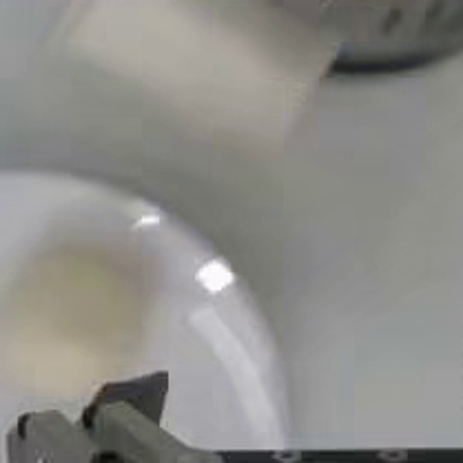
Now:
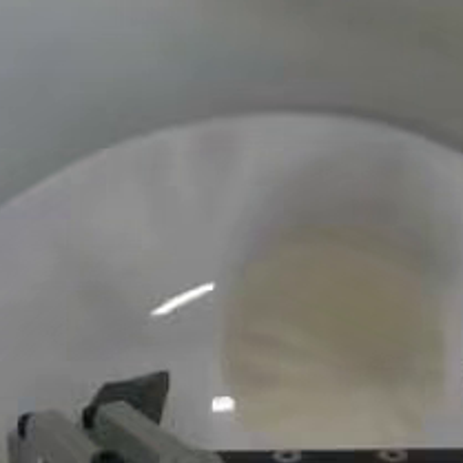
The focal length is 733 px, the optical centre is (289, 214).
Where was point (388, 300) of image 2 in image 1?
[115, 299]
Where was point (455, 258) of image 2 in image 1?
[162, 280]
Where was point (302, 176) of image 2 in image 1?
[68, 212]
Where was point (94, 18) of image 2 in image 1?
out of view
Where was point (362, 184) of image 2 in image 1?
[106, 224]
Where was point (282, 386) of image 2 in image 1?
[34, 341]
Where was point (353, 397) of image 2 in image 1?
[81, 357]
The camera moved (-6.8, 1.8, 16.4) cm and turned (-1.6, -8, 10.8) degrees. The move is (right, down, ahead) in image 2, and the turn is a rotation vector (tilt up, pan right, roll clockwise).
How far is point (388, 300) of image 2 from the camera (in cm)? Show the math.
Match in image 1: (115, 299)
Lens distortion: small
With the camera's turn undone = (115, 299) rotated by (1.6, 8, -10.8) degrees = (237, 298)
Disparity in x = 237 - 388 = -151 px
Pixels from centre = 237 - 289 = -52 px
Depth = (focal length * move right - pixels from centre * move ahead) / disparity = (733 * (-6.8) - (-52) * 16.4) / (-151) = (-4984.4 - (-852.8)) / (-151) = -4131.6 / (-151) = 27.4 cm
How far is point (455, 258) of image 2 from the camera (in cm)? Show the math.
Match in image 1: (162, 280)
Lens distortion: small
With the camera's turn undone = (162, 280) rotated by (1.6, 8, -10.8) degrees = (278, 271)
Disparity in x = 278 - 455 = -177 px
Pixels from centre = 278 - 289 = -11 px
Depth = (focal length * move right - pixels from centre * move ahead) / disparity = (733 * (-6.8) - (-11) * 16.4) / (-177) = (-4984.4 - (-180.4)) / (-177) = -4804 / (-177) = 27.1 cm
